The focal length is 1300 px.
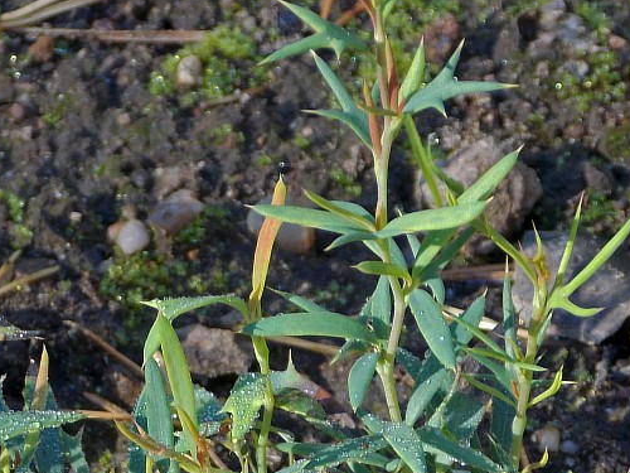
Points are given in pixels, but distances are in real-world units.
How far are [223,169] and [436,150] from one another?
471mm

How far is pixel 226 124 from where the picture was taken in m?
2.92

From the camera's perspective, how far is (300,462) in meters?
1.88

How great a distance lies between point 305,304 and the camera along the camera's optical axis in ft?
6.42

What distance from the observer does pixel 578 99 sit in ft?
9.90

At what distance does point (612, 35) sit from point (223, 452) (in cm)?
140

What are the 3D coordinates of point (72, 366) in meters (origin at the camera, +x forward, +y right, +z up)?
(2.53, -0.48, -0.26)

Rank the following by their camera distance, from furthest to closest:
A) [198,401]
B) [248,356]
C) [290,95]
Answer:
[290,95] → [248,356] → [198,401]

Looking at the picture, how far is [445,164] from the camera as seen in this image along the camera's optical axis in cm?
286

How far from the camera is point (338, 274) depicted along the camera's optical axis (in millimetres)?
2736

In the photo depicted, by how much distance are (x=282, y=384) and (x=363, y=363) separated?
15 centimetres

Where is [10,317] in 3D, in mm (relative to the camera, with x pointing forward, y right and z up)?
(2553, -609, -161)

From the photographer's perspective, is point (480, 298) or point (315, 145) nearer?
point (480, 298)

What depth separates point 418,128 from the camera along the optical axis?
2958mm

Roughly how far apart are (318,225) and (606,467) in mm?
992

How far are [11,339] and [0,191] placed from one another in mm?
373

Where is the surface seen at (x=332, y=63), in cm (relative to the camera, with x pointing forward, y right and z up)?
(303, 4, 40)

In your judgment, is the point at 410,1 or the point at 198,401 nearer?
the point at 198,401

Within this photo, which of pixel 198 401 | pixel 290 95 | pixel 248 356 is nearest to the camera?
pixel 198 401

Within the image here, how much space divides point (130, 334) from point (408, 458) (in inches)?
35.9

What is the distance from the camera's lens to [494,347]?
1.83m

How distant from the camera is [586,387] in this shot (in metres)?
2.58
